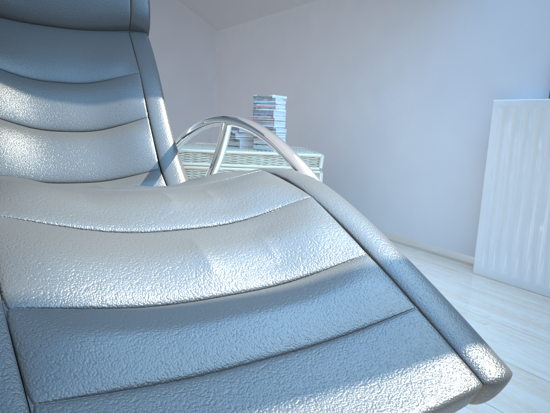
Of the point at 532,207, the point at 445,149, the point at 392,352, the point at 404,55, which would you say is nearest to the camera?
the point at 392,352

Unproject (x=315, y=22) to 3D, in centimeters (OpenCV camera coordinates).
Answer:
(28, -128, 331)

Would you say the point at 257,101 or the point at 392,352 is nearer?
the point at 392,352

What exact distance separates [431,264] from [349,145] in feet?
3.43

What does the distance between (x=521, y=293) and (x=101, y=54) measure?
1.91 metres

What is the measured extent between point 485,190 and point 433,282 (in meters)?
0.49

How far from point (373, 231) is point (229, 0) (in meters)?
3.52

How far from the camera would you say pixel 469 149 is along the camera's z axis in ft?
7.75

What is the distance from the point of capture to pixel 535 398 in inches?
47.1

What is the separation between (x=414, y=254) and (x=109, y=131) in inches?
66.3

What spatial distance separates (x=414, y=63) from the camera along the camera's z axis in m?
2.62

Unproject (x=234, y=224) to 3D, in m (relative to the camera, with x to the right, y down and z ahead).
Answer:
(-0.07, 0.03, 0.81)

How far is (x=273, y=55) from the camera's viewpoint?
3775 millimetres

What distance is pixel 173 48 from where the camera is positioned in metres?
4.36

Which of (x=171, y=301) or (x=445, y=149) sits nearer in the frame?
(x=171, y=301)

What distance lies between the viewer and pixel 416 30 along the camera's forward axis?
260 centimetres

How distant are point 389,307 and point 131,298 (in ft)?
1.15

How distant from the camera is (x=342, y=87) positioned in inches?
123

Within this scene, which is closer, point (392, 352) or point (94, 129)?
point (392, 352)

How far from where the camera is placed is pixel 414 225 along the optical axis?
8.79 feet

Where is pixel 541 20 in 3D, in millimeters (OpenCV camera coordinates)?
(1141, -796, 2042)

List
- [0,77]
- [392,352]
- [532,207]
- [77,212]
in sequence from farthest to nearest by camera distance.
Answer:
[532,207] → [0,77] → [77,212] → [392,352]

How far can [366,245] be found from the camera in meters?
0.79
